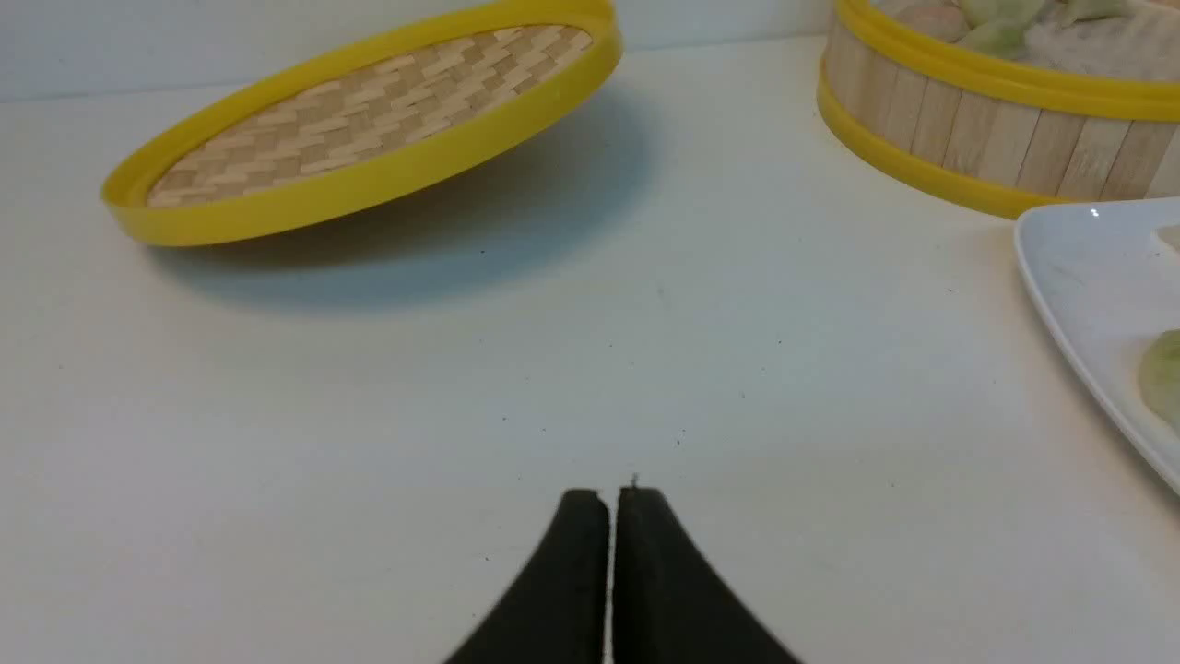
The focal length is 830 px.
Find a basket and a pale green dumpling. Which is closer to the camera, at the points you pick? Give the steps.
Basket: pixel (1009, 136), depth: about 37.7 cm
Pale green dumpling: pixel (997, 38), depth: about 47.7 cm
Compare the depths: 37.7 < 47.7
Answer: basket
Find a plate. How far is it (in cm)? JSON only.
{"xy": [1100, 266], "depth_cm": 35.0}
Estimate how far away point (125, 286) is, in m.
0.380
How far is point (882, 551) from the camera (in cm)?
26.3
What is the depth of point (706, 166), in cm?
44.5
